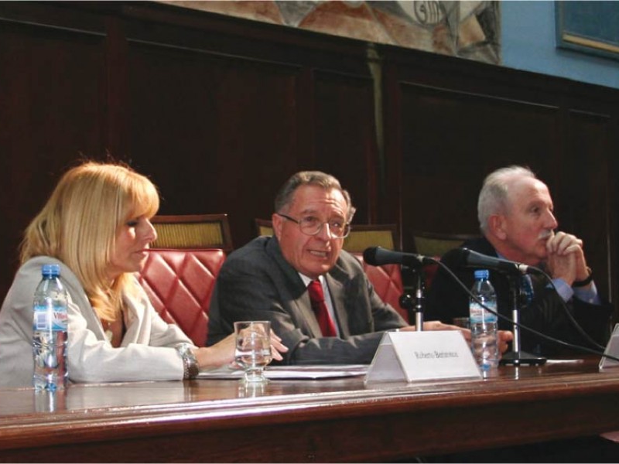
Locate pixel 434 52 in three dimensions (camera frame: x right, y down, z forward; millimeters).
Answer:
(646, -926, 5436)

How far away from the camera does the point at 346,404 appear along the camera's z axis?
1.49 meters

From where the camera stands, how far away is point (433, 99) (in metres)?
5.48

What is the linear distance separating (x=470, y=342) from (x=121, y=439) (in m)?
1.44

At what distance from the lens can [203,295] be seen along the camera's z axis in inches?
131

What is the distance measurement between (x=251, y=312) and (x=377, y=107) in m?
2.45

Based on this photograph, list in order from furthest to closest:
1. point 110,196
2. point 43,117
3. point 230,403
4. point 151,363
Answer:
1. point 43,117
2. point 110,196
3. point 151,363
4. point 230,403

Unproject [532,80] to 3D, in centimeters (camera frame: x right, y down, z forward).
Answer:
(125, -85, 587)

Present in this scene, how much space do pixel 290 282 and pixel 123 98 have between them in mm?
1486

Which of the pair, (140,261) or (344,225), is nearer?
(140,261)

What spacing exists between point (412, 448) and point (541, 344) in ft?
6.20

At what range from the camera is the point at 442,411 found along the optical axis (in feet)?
5.42

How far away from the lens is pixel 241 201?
4.60 meters

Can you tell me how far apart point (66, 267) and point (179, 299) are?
0.73 metres

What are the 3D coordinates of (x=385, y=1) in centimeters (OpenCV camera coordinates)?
(38, -114, 521)

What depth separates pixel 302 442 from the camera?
56.9 inches

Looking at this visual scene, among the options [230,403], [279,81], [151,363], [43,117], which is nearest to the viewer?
[230,403]

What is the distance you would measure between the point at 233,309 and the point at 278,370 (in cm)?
81

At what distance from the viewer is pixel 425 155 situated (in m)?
5.42

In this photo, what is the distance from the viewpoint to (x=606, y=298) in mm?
6125

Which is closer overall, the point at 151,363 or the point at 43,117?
the point at 151,363

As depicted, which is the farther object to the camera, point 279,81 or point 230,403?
point 279,81

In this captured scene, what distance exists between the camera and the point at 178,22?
440 cm
